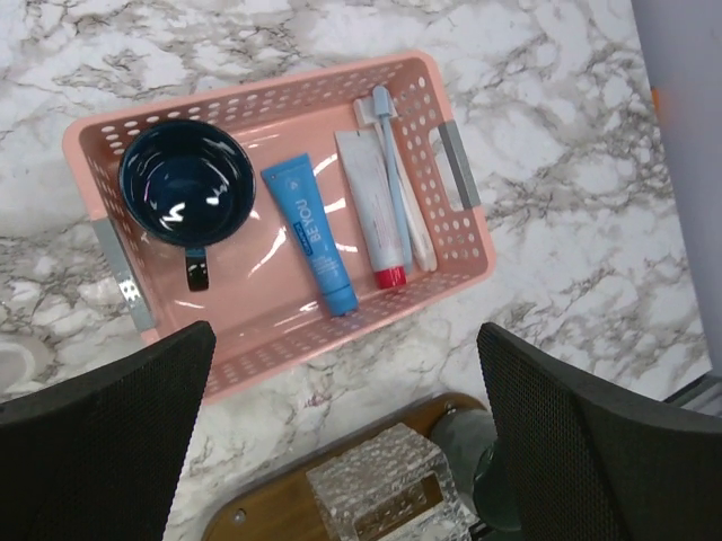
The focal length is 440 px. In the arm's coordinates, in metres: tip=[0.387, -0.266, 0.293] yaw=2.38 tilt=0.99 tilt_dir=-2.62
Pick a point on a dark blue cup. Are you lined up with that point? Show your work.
Dark blue cup: at (186, 175)
Where the gripper would land if it went straight down: (236, 312)
Gap right in the image: about -0.045 m
Gap up in the image: about 0.118 m
Image right, in the arm's axes = (cos(yaw), sin(yaw)) = (cos(2.38), sin(2.38)) = (-0.724, 0.690)
Image up, in the arm's axes = (-sin(yaw), cos(yaw)) = (-0.690, -0.724)
Move = gap right * image right + gap up * image up = -0.045 * (-0.724, 0.690) + 0.118 * (-0.690, -0.724) = (-0.049, -0.116) m
New position = tip + move = (0.387, -0.266) + (-0.049, -0.116) = (0.338, -0.382) m
Distance to move = sqrt((-0.049)^2 + (-0.116)^2) = 0.126 m
Lined up (within 0.02 m)? 0.126 >= 0.02, so no
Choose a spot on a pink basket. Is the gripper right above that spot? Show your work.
Pink basket: at (262, 304)
Where the gripper would land if it went straight down: (236, 312)
Gap right in the image: about 0.023 m
Gap up in the image: about 0.007 m
Image right, in the arm's axes = (cos(yaw), sin(yaw)) = (cos(2.38), sin(2.38)) = (-0.724, 0.690)
Image up, in the arm's axes = (-sin(yaw), cos(yaw)) = (-0.690, -0.724)
Move = gap right * image right + gap up * image up = 0.023 * (-0.724, 0.690) + 0.007 * (-0.690, -0.724) = (-0.021, 0.011) m
New position = tip + move = (0.387, -0.266) + (-0.021, 0.011) = (0.366, -0.255) m
Distance to move = sqrt((-0.021)^2 + 0.011^2) = 0.024 m
Lined up (within 0.02 m)? 0.024 >= 0.02, so no
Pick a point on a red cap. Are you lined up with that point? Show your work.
Red cap: at (392, 276)
Where the gripper would land if it went straight down: (236, 312)
Gap right in the image: about 0.139 m
Gap up in the image: about 0.033 m
Image right, in the arm's axes = (cos(yaw), sin(yaw)) = (cos(2.38), sin(2.38)) = (-0.724, 0.690)
Image up, in the arm's axes = (-sin(yaw), cos(yaw)) = (-0.690, -0.724)
Move = gap right * image right + gap up * image up = 0.139 * (-0.724, 0.690) + 0.033 * (-0.690, -0.724) = (-0.123, 0.072) m
New position = tip + move = (0.387, -0.266) + (-0.123, 0.072) = (0.264, -0.194) m
Distance to move = sqrt((-0.123)^2 + 0.072^2) = 0.143 m
Lined up (within 0.02 m)? 0.143 >= 0.02, so no
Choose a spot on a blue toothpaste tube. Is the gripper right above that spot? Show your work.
Blue toothpaste tube: at (291, 185)
Where the gripper would land if it went straight down: (236, 312)
Gap right in the image: about 0.044 m
Gap up in the image: about 0.116 m
Image right, in the arm's axes = (cos(yaw), sin(yaw)) = (cos(2.38), sin(2.38)) = (-0.724, 0.690)
Image up, in the arm's axes = (-sin(yaw), cos(yaw)) = (-0.690, -0.724)
Move = gap right * image right + gap up * image up = 0.044 * (-0.724, 0.690) + 0.116 * (-0.690, -0.724) = (-0.112, -0.054) m
New position = tip + move = (0.387, -0.266) + (-0.112, -0.054) = (0.275, -0.320) m
Distance to move = sqrt((-0.112)^2 + (-0.054)^2) = 0.124 m
Lined up (within 0.02 m)? 0.124 >= 0.02, so no
